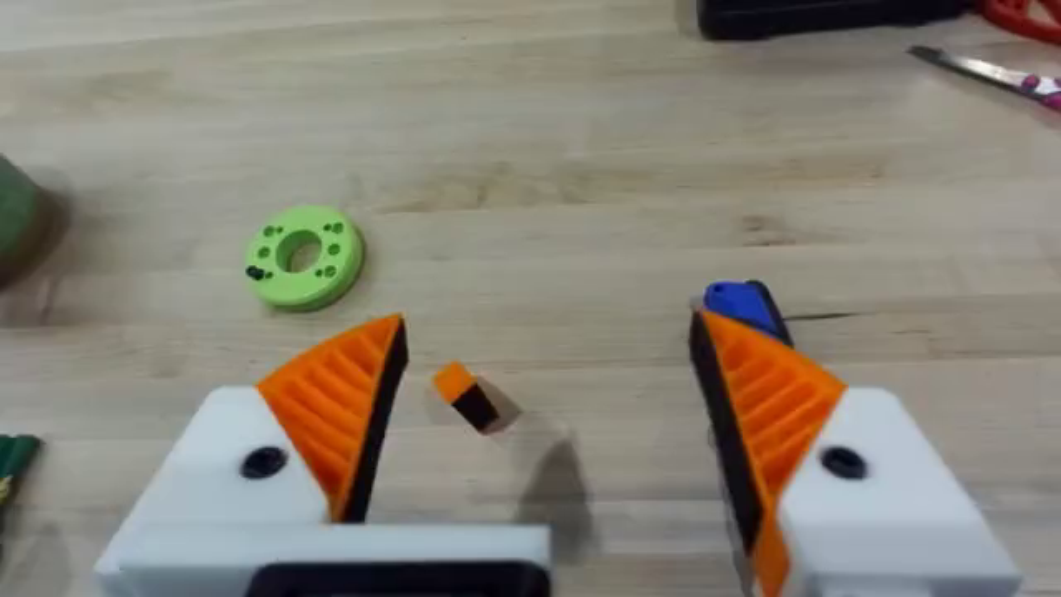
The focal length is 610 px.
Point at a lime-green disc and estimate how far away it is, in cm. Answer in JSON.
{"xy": [300, 287], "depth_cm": 45.9}
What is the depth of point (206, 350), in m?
0.469
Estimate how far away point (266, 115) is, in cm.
56.4
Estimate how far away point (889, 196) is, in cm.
45.6
